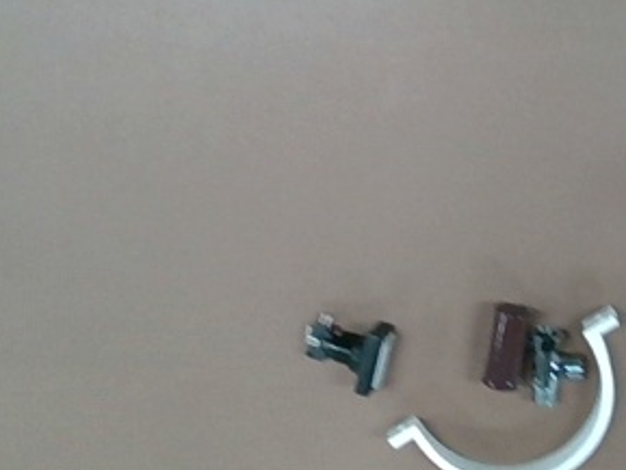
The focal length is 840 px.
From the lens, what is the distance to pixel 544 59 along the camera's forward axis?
583mm

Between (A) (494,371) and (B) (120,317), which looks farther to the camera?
(B) (120,317)

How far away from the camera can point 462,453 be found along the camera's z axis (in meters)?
0.661

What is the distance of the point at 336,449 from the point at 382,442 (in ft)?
0.124

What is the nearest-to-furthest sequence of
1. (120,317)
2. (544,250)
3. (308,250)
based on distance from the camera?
1. (544,250)
2. (308,250)
3. (120,317)

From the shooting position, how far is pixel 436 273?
2.081ft

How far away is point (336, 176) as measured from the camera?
0.635 metres

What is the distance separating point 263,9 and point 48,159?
0.209 metres

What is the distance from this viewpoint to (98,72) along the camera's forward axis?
65.7 centimetres

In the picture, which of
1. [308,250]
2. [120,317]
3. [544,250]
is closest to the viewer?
[544,250]

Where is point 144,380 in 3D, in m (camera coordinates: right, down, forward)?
(-0.135, 0.117, 0.706)

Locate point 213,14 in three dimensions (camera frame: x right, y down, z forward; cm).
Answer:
(-7.2, -16.4, 62.8)

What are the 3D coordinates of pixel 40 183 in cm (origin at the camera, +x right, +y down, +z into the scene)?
(-21.2, -4.2, 68.7)

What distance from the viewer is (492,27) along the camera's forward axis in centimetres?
58.6

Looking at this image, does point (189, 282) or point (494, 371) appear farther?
point (189, 282)

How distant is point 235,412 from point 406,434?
14.2cm

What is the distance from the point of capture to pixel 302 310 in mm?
664

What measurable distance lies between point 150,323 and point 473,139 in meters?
0.297

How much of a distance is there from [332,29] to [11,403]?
41.2 cm

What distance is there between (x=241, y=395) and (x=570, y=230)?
29.2cm

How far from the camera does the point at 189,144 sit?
2.146 feet

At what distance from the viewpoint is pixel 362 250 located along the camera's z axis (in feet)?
2.109
